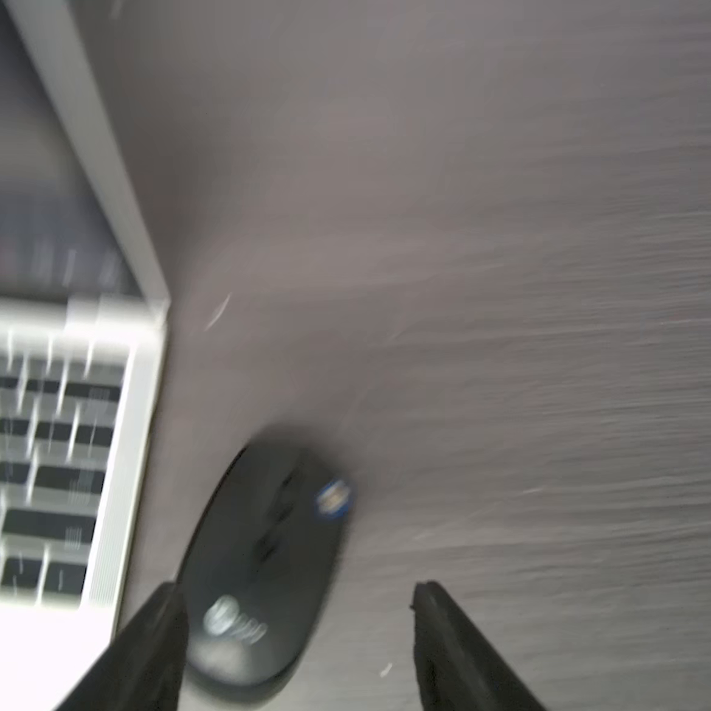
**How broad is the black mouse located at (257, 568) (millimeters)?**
59

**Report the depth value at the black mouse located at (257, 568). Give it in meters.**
0.162

